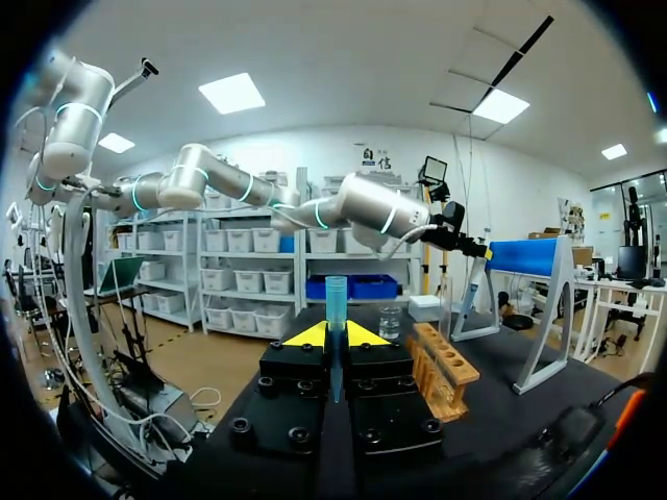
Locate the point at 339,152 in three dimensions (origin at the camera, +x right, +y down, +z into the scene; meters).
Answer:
(0.016, -1.149, 2.598)

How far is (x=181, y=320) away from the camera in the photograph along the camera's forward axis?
2101 mm

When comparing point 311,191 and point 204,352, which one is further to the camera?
point 311,191

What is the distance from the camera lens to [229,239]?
2.106 metres

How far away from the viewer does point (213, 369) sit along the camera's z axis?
1.395 m

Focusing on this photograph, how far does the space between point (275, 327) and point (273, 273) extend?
0.545 metres

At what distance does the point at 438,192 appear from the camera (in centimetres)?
212.3

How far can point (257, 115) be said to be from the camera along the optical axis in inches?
88.88

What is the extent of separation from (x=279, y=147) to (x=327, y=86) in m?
1.088

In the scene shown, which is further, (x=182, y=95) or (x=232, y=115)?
(x=232, y=115)

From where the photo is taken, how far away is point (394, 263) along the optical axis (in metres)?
2.544

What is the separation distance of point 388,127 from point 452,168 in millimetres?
1019

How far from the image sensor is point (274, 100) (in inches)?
79.30

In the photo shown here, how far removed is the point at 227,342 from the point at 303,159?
7.632 feet

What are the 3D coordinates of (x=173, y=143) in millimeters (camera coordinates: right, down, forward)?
(-2608, -1602, 2488)

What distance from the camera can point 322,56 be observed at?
1381 mm

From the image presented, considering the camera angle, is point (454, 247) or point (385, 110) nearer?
point (454, 247)
